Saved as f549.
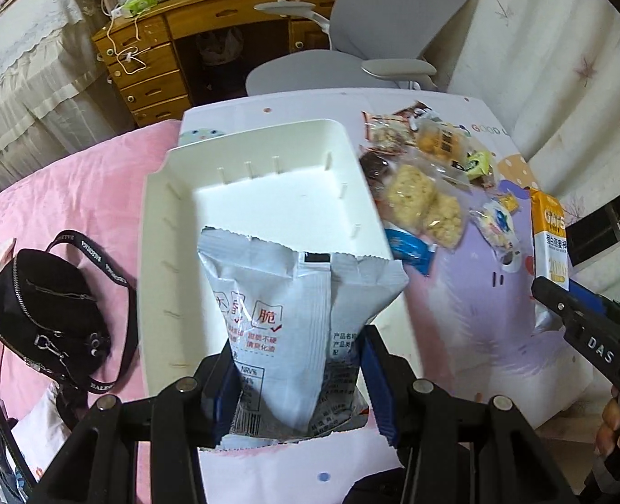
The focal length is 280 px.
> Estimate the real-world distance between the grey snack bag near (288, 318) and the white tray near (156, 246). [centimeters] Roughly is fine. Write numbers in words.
Twenty-six centimetres.
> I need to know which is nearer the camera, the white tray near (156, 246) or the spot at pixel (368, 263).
The spot at pixel (368, 263).
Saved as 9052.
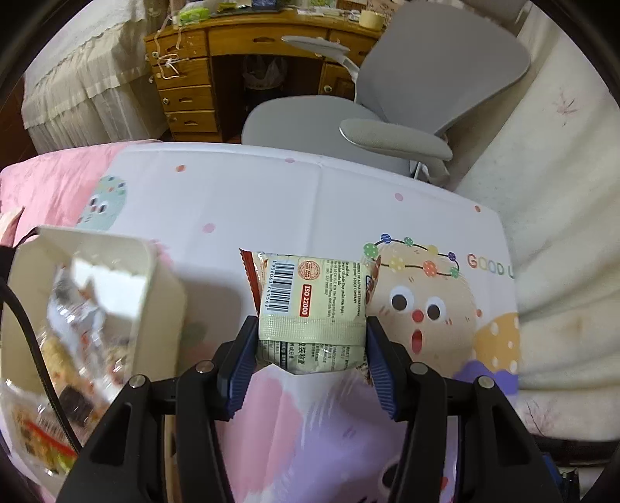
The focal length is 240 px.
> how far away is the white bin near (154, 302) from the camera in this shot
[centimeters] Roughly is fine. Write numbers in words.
Fourteen centimetres.
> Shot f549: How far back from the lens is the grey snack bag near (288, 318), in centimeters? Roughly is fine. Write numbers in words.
Nine centimetres.
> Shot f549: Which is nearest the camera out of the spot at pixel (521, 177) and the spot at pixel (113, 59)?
The spot at pixel (521, 177).
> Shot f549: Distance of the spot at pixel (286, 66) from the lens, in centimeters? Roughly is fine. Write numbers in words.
Eighty-one centimetres.
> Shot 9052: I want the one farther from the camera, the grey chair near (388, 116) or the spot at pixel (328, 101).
The spot at pixel (328, 101).
